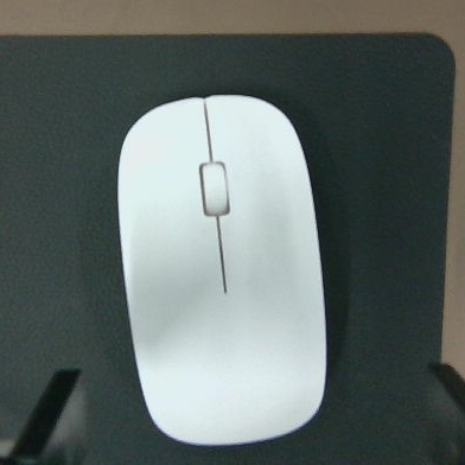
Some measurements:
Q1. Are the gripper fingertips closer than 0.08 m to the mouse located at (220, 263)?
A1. yes

